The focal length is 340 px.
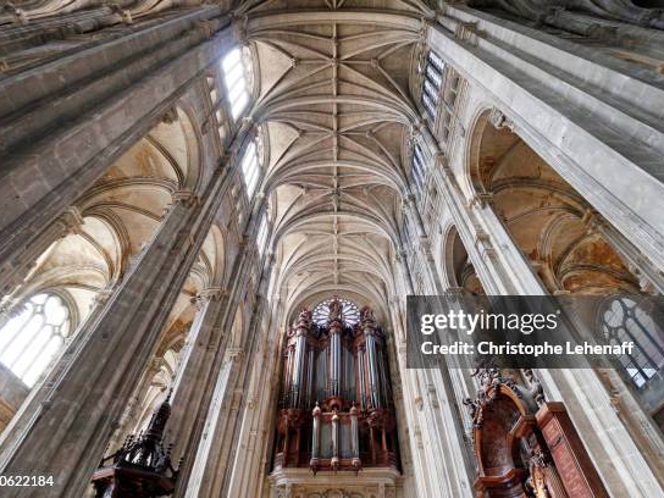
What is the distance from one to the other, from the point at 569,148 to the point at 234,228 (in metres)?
10.6

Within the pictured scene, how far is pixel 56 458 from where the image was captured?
455cm

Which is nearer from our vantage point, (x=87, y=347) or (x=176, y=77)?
(x=87, y=347)

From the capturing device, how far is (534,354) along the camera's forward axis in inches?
247

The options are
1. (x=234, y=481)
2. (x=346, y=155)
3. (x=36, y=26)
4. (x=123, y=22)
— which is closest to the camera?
(x=36, y=26)

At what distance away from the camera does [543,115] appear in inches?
213

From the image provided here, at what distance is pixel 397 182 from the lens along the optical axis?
1699 cm

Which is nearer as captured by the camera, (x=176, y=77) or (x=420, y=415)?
(x=176, y=77)

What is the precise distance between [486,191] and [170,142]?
9127mm

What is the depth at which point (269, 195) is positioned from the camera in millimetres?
16837

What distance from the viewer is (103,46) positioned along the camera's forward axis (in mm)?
5669

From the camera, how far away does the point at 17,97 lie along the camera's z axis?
14.2 ft

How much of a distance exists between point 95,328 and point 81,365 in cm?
62

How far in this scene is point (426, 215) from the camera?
46.3ft

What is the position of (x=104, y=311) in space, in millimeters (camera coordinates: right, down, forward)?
(-3943, 1090, 6061)

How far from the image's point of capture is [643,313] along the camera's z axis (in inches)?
468

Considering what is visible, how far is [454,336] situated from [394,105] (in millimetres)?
9872

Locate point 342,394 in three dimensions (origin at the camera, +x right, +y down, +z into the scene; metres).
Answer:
(0.58, 7.91, 18.66)

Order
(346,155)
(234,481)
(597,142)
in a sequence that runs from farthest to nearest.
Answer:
(346,155)
(234,481)
(597,142)

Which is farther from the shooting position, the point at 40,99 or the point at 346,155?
the point at 346,155

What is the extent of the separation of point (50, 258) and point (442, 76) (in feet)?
49.5

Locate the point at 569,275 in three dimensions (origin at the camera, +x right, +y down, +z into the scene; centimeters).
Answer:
(926, 102, 1322)

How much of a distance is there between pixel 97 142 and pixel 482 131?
9.49 metres
